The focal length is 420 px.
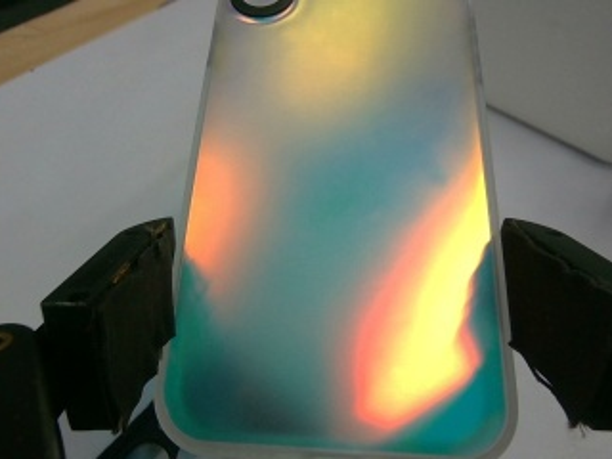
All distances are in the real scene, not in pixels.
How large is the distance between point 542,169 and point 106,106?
284 millimetres

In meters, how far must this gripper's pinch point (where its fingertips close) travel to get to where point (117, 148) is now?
0.191

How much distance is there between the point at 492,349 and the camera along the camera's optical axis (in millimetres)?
83

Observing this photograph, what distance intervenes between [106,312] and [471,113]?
0.289 feet

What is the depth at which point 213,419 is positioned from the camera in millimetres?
82

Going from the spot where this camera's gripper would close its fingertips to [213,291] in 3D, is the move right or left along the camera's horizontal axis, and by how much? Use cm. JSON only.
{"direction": "left", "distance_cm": 2.8}

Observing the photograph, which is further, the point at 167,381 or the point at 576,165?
the point at 576,165

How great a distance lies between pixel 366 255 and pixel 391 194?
0.015 m

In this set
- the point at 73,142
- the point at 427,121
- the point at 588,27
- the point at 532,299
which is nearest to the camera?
the point at 532,299

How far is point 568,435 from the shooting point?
17.6 cm

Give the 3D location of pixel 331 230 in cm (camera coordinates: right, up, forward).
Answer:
(0.5, 0.0, 9.0)

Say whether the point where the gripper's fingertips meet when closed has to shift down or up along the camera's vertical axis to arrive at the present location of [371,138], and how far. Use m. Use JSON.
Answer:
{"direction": "up", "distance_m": 0.028}

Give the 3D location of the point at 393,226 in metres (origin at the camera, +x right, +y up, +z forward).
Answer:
(0.019, 0.001, 0.089)

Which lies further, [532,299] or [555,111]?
[555,111]

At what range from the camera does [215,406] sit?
0.083 meters

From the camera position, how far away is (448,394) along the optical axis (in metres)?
0.082

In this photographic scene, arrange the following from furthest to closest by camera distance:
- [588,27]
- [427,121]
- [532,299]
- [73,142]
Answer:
[73,142], [588,27], [427,121], [532,299]

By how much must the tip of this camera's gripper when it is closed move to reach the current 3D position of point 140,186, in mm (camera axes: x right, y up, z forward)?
(-102, 31, 121)

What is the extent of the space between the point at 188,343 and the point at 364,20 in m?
0.091

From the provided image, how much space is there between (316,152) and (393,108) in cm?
2.1

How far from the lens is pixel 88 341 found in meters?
0.061

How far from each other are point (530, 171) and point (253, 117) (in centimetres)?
22.1

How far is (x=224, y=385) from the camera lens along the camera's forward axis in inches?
3.28

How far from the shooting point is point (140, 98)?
0.275 metres

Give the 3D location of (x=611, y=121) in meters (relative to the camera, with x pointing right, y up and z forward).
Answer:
(0.178, 0.063, 0.244)

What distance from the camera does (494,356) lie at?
82mm

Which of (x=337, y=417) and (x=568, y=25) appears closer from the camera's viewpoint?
(x=337, y=417)
